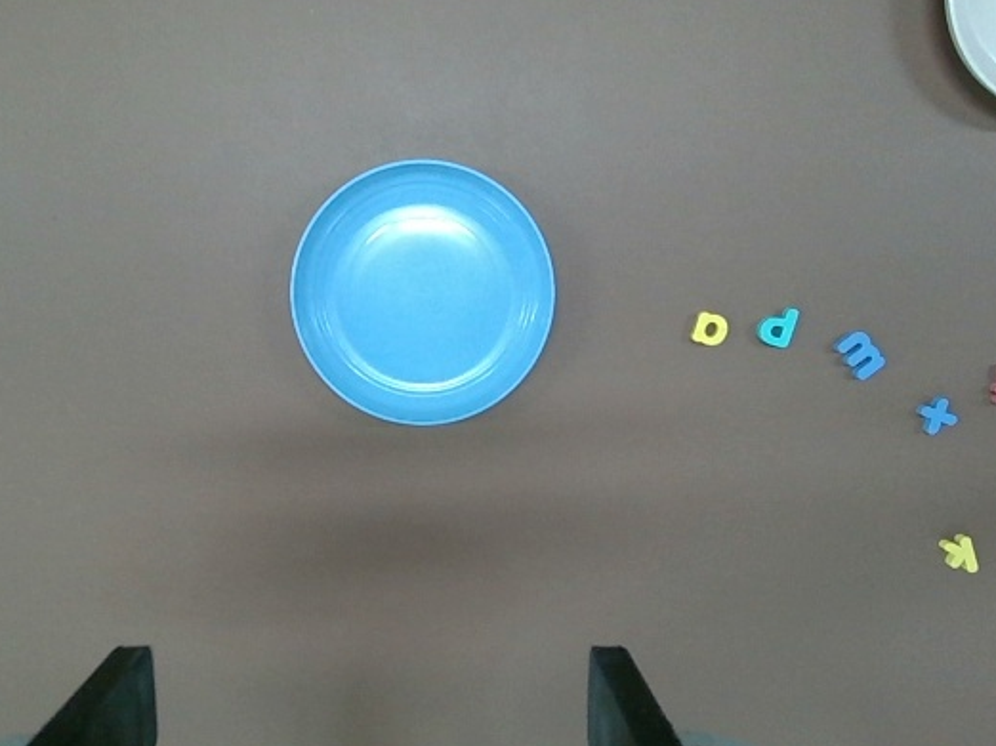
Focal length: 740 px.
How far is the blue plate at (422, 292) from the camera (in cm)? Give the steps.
Real size ~ 19.7 cm
Edges: (304, 233), (541, 352)
Size in the image = sqrt((541 - 304)**2 + (352 - 233)**2) = 265 px
Depth = focal length * real size / size in the image = 740 * 19.7 / 265 = 55.0 cm
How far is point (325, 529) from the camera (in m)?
0.608
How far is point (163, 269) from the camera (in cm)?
57.3
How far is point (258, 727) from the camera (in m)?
0.640
